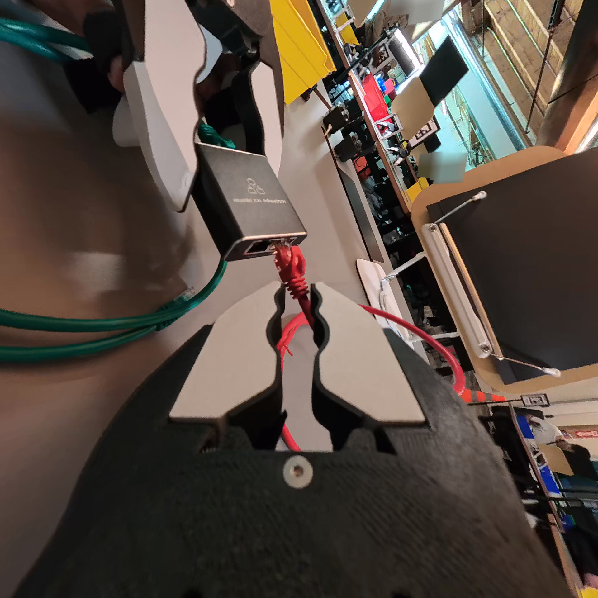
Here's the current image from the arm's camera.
(1) Is the camera more than 9 in away from point column 407, row 265?
Solution: yes
(2) Check: point column 391, row 90 nearer than 200 in to camera?
Solution: yes
(3) Point column 328, row 499 is how far from the camera? Reply in plain English.
Solution: It's roughly 1.8 in from the lens.
(4) Looking at this photo, what's the depth of point column 328, row 274? Reply in plain English.
Solution: It's 14.8 in away.
